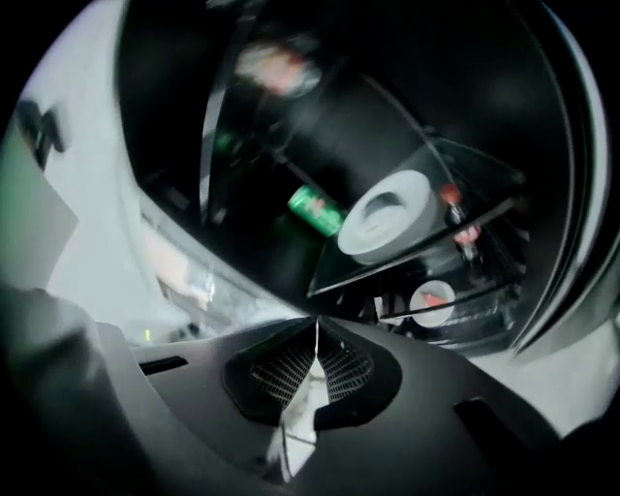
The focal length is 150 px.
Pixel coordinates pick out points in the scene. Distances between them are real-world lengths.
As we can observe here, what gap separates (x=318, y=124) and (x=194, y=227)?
0.930 feet

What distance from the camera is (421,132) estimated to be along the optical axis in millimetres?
195

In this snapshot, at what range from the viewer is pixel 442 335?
315mm

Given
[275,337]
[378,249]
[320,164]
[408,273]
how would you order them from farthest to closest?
[408,273], [320,164], [378,249], [275,337]

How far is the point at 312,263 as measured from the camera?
27.5 centimetres

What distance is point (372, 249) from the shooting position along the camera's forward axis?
16.5cm

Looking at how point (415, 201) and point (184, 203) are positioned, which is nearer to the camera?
point (415, 201)

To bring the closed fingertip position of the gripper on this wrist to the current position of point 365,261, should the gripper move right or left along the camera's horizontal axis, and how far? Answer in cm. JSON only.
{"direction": "right", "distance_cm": 6.9}

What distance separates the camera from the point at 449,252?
37.7 centimetres

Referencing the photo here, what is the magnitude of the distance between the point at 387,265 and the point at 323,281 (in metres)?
0.112

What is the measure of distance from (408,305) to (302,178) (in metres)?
0.493

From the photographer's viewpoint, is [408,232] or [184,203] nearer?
[408,232]

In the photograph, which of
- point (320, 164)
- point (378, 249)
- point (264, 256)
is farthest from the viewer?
point (320, 164)

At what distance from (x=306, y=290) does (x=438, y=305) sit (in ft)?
0.839

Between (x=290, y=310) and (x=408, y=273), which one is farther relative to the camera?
(x=408, y=273)

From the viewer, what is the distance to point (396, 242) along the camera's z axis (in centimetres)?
14.5

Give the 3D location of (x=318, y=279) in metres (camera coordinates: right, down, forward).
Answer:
(0.003, 0.055, 0.246)

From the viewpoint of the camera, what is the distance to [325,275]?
237mm

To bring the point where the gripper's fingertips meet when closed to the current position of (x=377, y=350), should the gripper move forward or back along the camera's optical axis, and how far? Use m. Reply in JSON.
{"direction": "back", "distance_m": 0.049}

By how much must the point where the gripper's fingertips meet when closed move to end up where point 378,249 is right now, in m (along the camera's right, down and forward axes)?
(0.077, -0.051, 0.053)

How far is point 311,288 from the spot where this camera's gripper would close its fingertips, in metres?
0.141

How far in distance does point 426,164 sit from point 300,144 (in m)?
0.249

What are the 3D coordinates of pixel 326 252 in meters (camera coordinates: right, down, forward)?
(0.020, 0.010, 0.277)

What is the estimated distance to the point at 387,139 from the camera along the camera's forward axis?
225mm

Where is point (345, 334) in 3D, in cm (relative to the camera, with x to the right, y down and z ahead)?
(1.7, 5.1, 7.8)

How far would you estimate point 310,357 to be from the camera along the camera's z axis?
0.324 feet

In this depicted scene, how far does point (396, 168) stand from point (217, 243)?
13.79 inches
